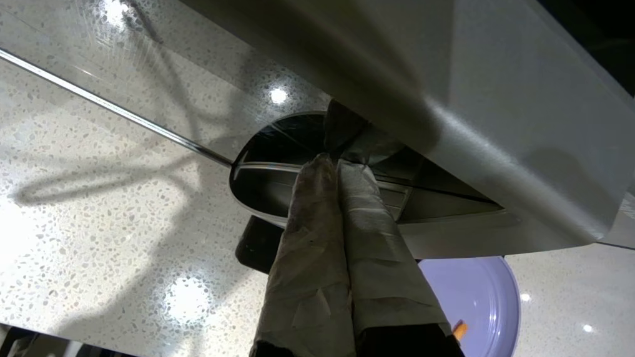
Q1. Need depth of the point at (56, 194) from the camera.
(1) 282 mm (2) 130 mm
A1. 1

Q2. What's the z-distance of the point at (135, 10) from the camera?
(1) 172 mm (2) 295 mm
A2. 2

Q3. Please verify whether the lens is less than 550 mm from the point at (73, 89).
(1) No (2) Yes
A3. 2

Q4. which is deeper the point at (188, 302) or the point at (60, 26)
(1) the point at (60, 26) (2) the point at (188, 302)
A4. 2

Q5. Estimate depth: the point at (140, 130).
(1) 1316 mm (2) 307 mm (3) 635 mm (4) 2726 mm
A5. 2

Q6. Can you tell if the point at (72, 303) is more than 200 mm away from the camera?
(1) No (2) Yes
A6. 2

